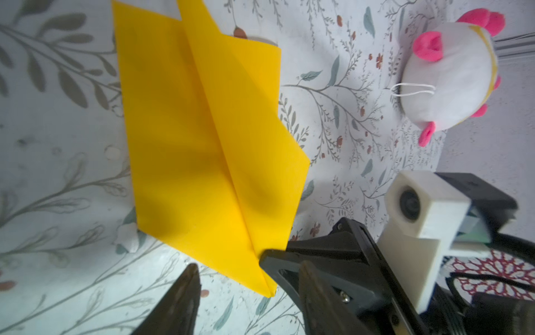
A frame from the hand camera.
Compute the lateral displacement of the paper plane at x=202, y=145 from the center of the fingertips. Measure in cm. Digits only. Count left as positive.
+2.7
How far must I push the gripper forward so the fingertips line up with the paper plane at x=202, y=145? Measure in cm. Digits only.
4.3
